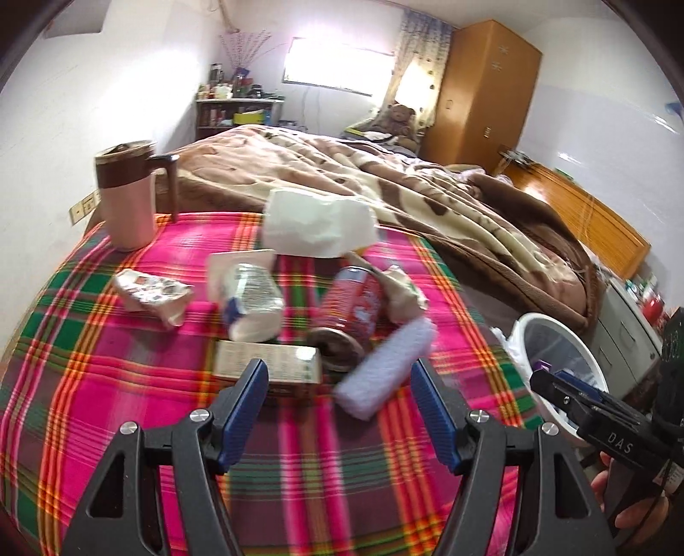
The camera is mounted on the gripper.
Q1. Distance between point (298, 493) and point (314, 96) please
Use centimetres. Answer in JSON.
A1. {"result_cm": 277.8}

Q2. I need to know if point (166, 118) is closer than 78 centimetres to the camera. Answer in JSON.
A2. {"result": false}

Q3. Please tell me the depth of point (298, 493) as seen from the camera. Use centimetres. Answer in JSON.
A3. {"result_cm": 13.4}

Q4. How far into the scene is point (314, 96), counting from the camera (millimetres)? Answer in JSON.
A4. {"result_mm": 2007}

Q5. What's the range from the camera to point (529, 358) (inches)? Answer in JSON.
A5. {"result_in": 15.6}

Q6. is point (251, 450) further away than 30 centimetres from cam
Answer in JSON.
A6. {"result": false}

